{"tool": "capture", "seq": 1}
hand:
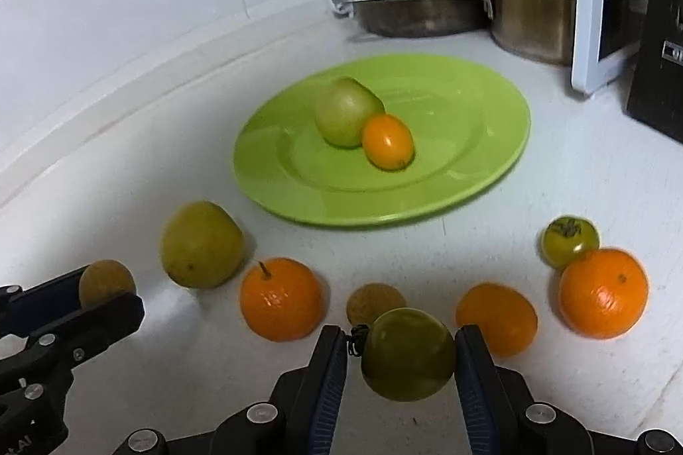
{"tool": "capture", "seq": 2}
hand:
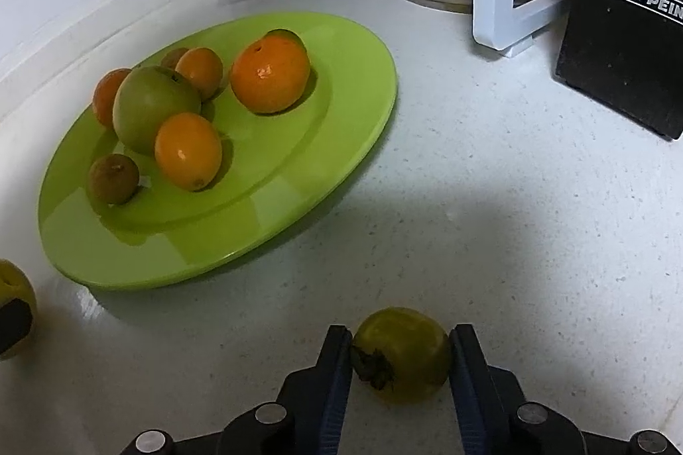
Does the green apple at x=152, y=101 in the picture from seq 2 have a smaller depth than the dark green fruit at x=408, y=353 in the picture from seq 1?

No

